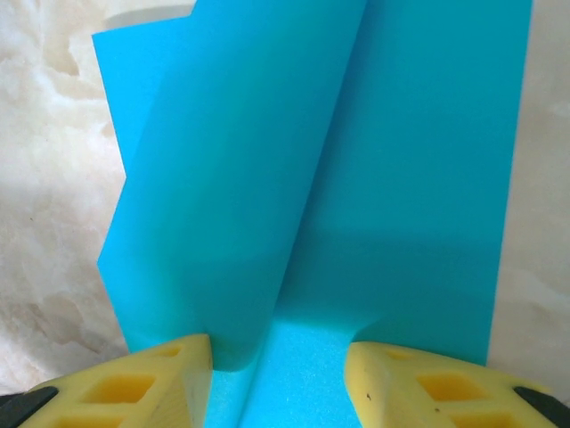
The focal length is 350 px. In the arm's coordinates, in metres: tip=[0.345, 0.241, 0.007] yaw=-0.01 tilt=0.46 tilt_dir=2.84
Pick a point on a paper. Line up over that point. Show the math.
Paper: pixel (418, 177)
Spot straight below the gripper: (287, 350)
Offset right in the picture ≈ 0.028 m
Offset up in the picture ≈ 0.049 m
Picture right, in the arm's axes = (cos(yaw), sin(yaw)) = (cos(-0.01), sin(-0.01)) = (1.000, -0.010)
Picture up, in the arm's axes = (-sin(yaw), cos(yaw)) = (0.010, 1.000)
Move = offset right × picture right + offset up × picture up = 0.028 × (1.000, -0.010) + 0.049 × (0.010, 1.000) = (0.028, 0.049) m
Goal = tip + move = (0.345, 0.241) + (0.028, 0.049) = (0.373, 0.290) m
Distance to move = √(0.028² + 0.049²) = 0.056 m
Lined up before the move (within 0.02 m)? 0.056 ≥ 0.02, so no
